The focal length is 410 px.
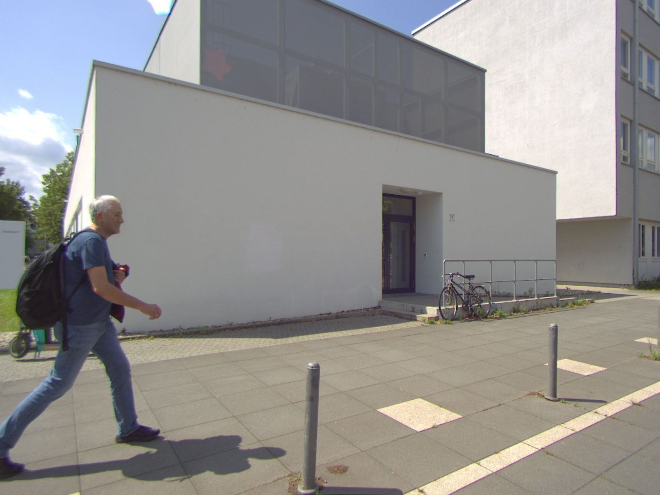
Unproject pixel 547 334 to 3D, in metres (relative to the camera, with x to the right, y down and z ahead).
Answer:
(3.80, 1.46, 6.98)

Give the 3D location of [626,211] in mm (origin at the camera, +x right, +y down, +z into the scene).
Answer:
(13487, -1553, 18068)

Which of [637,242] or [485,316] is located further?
[637,242]

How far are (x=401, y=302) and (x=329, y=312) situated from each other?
5.75 ft

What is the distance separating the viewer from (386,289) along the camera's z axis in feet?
38.7

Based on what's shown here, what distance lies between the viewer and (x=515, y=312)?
9.37 m

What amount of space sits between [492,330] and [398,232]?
621cm

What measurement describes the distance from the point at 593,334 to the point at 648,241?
1754cm

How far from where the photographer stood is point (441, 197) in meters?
11.6

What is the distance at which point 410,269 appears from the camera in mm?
12392

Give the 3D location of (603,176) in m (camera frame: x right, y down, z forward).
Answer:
(11.96, -2.98, 17.44)

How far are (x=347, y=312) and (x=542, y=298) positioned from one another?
5667 millimetres

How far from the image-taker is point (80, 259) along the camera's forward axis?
9.16ft

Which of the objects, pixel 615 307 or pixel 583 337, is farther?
pixel 615 307

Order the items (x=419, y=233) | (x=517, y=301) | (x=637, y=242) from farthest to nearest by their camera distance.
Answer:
(x=637, y=242), (x=419, y=233), (x=517, y=301)

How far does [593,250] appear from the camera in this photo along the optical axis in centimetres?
1934

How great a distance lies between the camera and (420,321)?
8.00 m

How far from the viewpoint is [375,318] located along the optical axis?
27.8ft

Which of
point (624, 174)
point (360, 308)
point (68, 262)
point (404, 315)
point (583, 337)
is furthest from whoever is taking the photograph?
point (624, 174)

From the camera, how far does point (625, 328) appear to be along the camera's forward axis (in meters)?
7.64

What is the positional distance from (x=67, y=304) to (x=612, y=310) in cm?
1149

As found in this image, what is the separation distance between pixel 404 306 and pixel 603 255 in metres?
14.9
